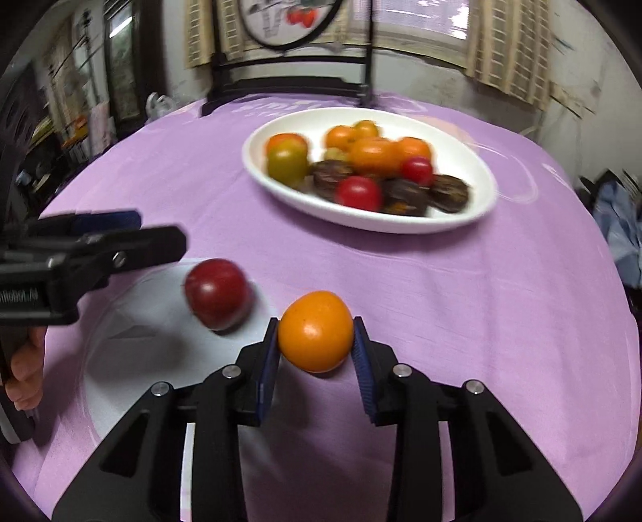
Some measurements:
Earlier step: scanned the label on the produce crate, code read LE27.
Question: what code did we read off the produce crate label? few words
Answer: LE27

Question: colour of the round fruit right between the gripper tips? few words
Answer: bright orange

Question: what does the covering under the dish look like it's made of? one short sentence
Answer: It looks like it's made of fabric.

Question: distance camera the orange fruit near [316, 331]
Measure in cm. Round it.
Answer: about 10cm

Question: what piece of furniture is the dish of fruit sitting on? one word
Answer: Table

